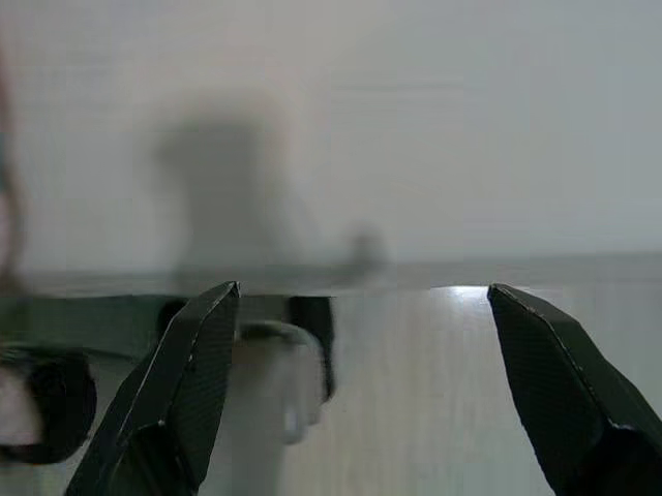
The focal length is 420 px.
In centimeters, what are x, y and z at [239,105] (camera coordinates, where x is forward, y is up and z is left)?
(21.5, 7.1, 4.8)

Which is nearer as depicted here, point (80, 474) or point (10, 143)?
point (80, 474)

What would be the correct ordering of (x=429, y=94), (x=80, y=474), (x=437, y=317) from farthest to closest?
(x=437, y=317)
(x=429, y=94)
(x=80, y=474)

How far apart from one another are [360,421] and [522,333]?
0.634 metres

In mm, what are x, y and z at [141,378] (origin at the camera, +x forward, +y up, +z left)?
(72, -23, 33)

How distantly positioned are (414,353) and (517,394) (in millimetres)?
577

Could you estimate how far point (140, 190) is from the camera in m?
0.231

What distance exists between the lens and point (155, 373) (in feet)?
0.233

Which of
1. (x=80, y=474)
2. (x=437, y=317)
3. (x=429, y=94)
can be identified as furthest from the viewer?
(x=437, y=317)

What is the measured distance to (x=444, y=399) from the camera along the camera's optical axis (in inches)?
25.44

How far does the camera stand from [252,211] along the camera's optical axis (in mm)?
231

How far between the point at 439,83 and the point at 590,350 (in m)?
0.160

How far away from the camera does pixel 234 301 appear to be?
4.05 inches

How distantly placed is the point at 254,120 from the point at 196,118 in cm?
3.2

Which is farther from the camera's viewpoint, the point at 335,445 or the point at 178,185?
the point at 335,445

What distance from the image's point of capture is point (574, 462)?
2.82 inches

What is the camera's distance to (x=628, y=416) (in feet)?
0.209

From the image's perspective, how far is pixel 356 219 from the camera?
8.95 inches

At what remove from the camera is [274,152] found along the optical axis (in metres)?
0.218

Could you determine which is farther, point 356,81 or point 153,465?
point 356,81

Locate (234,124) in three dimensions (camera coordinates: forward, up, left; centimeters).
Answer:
(21.7, 6.2, 5.1)

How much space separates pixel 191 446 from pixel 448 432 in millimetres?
672

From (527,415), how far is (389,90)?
0.163m
